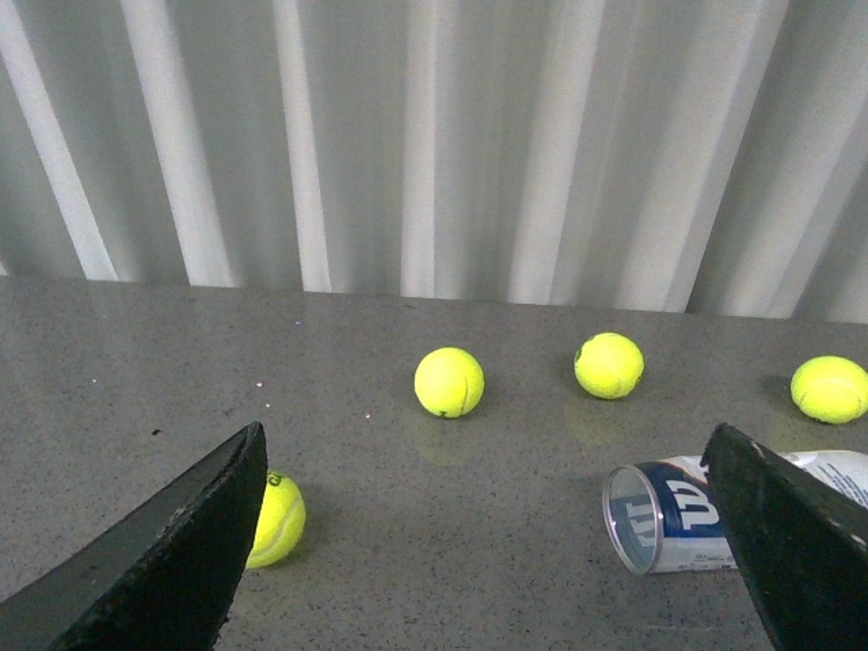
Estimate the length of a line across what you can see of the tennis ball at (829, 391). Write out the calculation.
Physical span ≈ 6.7 cm
Endpoints: (829, 356), (829, 422)
Apparent span = 422 − 356 = 66 px
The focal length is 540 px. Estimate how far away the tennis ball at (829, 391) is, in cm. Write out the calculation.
Distance from the camera = focal length × physical span / apparent span = 540 × 6.7 / 66 = 54.8 cm
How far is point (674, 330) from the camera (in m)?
0.714
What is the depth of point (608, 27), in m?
0.562
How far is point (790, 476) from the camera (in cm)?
8.2
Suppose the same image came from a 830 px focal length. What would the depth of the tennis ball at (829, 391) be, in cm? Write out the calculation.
Distance from the camera = focal length × physical span / apparent span = 830 × 6.7 / 66 = 84.3 cm
